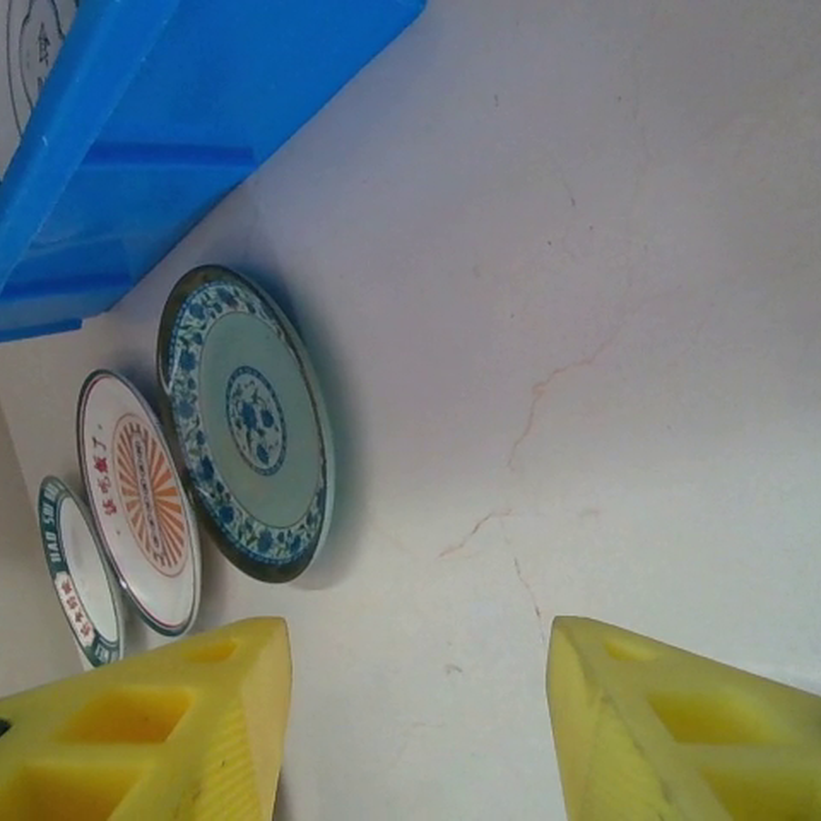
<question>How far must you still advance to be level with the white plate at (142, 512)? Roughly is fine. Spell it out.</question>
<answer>thirty-one centimetres</answer>
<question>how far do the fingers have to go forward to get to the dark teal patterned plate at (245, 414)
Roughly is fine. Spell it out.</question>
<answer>twenty-two centimetres</answer>
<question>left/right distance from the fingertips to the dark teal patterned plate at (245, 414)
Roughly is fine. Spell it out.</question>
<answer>left eight centimetres</answer>
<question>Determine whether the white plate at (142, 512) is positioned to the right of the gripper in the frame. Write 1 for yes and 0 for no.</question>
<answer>0</answer>
